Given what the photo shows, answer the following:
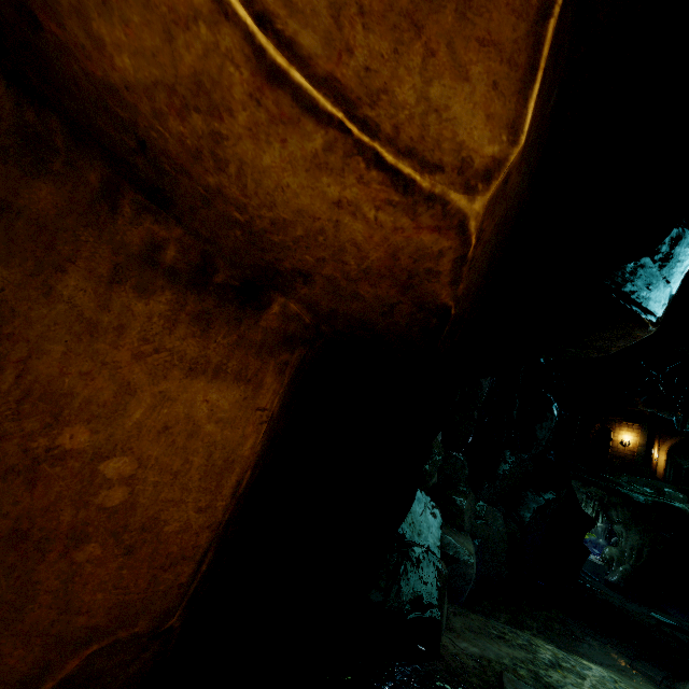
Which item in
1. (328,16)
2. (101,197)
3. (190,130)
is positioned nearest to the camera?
(328,16)

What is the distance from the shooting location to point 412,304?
5.72 ft

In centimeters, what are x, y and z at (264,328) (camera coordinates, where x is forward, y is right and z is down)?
(177, -41, -8)

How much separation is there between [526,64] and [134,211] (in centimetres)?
169

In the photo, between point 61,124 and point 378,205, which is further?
point 61,124

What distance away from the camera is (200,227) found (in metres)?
1.54

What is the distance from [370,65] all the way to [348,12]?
15cm

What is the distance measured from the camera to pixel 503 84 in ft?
4.09

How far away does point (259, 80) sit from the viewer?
1.02 metres

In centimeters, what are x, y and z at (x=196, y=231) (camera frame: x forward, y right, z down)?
(157, -67, -51)

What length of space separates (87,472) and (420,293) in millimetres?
1642

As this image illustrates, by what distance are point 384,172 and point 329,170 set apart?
19cm

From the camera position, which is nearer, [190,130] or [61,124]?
[190,130]

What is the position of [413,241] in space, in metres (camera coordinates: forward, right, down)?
(1.39, 0.28, -0.42)

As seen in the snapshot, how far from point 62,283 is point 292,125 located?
3.77 ft

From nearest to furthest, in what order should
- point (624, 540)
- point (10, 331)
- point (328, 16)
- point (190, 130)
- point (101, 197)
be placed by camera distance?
point (328, 16)
point (190, 130)
point (10, 331)
point (101, 197)
point (624, 540)

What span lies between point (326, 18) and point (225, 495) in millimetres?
1897

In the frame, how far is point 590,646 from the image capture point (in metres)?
9.09

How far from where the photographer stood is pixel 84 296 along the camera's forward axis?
1.45 meters

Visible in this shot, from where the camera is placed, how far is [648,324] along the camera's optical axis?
4.25 m

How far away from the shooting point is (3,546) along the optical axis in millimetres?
1333

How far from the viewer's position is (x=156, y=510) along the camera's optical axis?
154 cm

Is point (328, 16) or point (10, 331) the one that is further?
point (10, 331)
